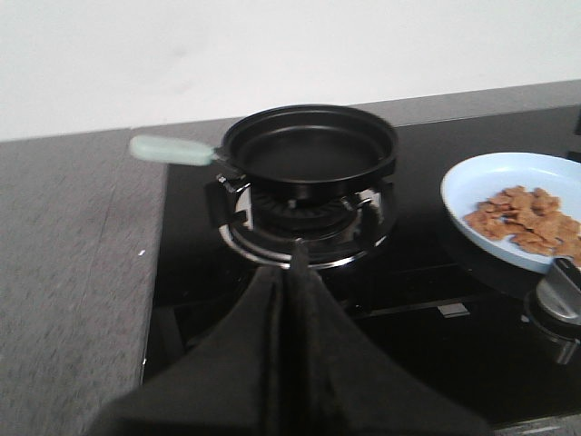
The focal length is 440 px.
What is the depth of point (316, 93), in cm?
68.5
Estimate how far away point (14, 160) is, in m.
0.591
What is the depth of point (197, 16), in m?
0.594
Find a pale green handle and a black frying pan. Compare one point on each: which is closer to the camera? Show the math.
Pale green handle: at (146, 147), depth ≈ 33.7 cm
Black frying pan: at (310, 152), depth ≈ 45.3 cm
Depths: 33.7 < 45.3
Closer to the camera: pale green handle
